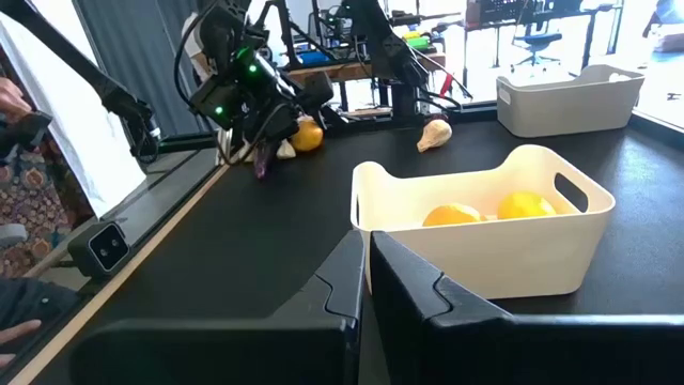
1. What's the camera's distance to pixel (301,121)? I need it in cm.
71.2
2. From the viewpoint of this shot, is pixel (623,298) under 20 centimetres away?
Nope
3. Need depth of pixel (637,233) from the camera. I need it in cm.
34.9
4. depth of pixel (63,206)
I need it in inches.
86.0
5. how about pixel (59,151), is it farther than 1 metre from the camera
Yep
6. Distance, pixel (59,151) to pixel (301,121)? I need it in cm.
231.6
